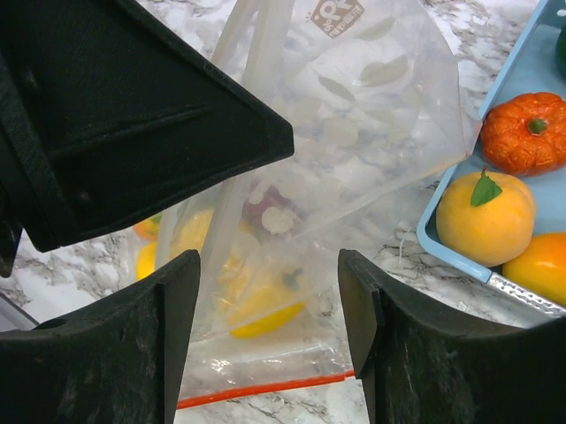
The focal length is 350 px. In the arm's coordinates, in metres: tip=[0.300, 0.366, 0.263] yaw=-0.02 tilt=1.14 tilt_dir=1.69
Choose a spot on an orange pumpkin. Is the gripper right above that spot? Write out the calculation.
Orange pumpkin: at (526, 132)
Spot straight below the gripper: (341, 281)
Error right in the picture ≈ 0.177 m
Error up in the picture ≈ 0.123 m
Picture right, in the arm's axes = (cos(yaw), sin(yaw)) = (cos(-0.02), sin(-0.02)) = (1.000, -0.020)
Picture up, in the arm's axes = (-sin(yaw), cos(yaw)) = (0.020, 1.000)
Move = error right * picture right + error up * picture up = 0.177 * (1.000, -0.020) + 0.123 * (0.020, 1.000) = (0.179, 0.119) m
New position = tip + move = (0.300, 0.366) + (0.179, 0.119) = (0.479, 0.485) m
Length of the move = sqrt(0.179^2 + 0.119^2) = 0.215 m
Lined up (within 0.02 m)? 0.215 >= 0.02, so no
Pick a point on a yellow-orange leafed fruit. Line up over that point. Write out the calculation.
Yellow-orange leafed fruit: at (486, 216)
Spot straight below the gripper: (341, 281)
Error right in the picture ≈ 0.126 m
Error up in the picture ≈ 0.043 m
Picture right, in the arm's axes = (cos(yaw), sin(yaw)) = (cos(-0.02), sin(-0.02)) = (1.000, -0.020)
Picture up, in the arm's axes = (-sin(yaw), cos(yaw)) = (0.020, 1.000)
Move = error right * picture right + error up * picture up = 0.126 * (1.000, -0.020) + 0.043 * (0.020, 1.000) = (0.127, 0.040) m
New position = tip + move = (0.300, 0.366) + (0.127, 0.040) = (0.427, 0.406) m
Length of the move = sqrt(0.127^2 + 0.040^2) = 0.133 m
Already lined up (within 0.02 m)? 0.133 >= 0.02, so no
